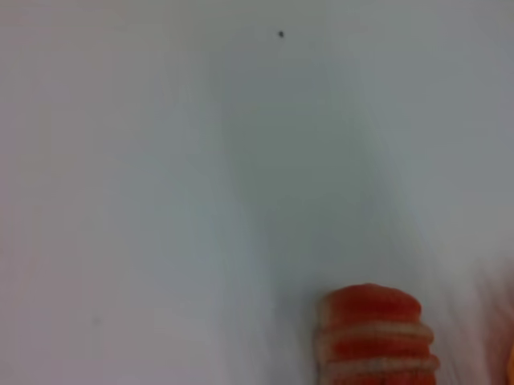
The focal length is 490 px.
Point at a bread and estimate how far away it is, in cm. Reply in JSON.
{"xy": [373, 342], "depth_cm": 22.7}
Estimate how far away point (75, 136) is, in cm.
26.4
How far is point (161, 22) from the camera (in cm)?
31.2
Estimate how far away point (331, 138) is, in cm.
33.0
